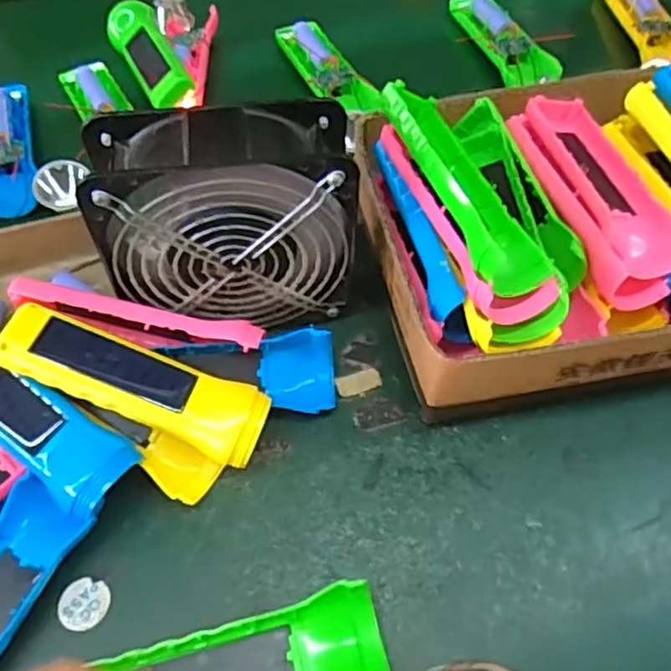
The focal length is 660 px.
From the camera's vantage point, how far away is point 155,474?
15.14 inches

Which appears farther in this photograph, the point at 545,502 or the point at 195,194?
the point at 545,502

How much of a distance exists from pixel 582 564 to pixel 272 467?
0.19 m

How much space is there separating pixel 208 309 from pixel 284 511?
0.450ft

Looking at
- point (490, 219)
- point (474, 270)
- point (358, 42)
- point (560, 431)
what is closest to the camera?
point (474, 270)

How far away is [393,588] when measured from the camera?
0.37m

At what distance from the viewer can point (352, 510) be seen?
0.39 metres

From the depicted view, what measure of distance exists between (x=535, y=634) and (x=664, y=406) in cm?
17.7

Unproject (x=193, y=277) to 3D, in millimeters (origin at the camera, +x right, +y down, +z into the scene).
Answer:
(-86, -35, 396)

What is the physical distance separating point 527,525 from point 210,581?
186 mm

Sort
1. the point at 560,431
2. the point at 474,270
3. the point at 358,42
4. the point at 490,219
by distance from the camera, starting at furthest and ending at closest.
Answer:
the point at 358,42 > the point at 560,431 > the point at 490,219 > the point at 474,270

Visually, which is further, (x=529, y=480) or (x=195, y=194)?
(x=529, y=480)

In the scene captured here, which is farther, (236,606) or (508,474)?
(508,474)

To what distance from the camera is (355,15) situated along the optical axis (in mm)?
688

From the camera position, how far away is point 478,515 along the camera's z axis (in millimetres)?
389

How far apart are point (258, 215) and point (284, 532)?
18.5cm

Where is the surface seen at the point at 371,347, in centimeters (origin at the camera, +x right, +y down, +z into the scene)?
(2.5, 0.8, 45.6)

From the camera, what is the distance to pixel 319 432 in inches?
16.49

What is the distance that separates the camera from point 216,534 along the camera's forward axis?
15.16 inches

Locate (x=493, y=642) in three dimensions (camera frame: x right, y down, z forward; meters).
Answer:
(0.084, 0.163, 0.348)

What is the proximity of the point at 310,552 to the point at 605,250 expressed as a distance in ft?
0.80

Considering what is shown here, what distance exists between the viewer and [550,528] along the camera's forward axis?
38.5 cm

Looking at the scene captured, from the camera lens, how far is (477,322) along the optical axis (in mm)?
356
